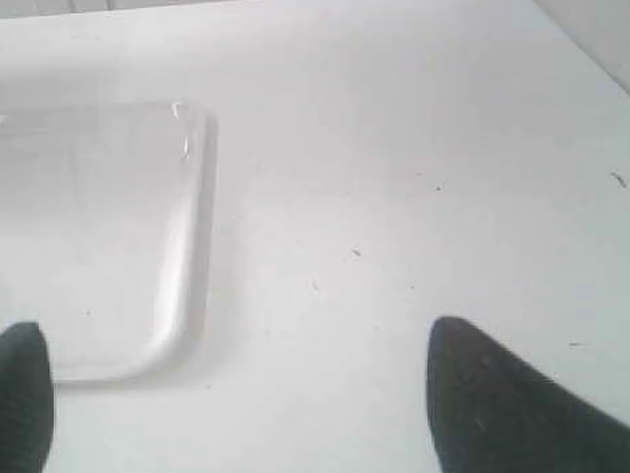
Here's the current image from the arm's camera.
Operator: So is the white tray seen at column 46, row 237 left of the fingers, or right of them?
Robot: Easy: left.
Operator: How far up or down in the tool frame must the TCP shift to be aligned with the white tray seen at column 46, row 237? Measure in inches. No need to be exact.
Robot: You'd move 4 inches down.
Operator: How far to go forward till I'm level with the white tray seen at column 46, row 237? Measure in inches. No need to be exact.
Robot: 10 inches in the pointing direction.
